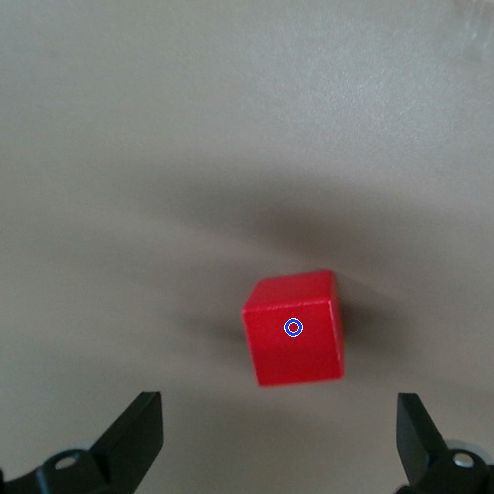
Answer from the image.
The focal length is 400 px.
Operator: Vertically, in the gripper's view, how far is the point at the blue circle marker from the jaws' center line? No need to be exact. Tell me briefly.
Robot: 2 centimeters up.
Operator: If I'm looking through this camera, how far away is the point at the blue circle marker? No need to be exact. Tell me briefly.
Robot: It's roughly 21 centimeters from the lens.
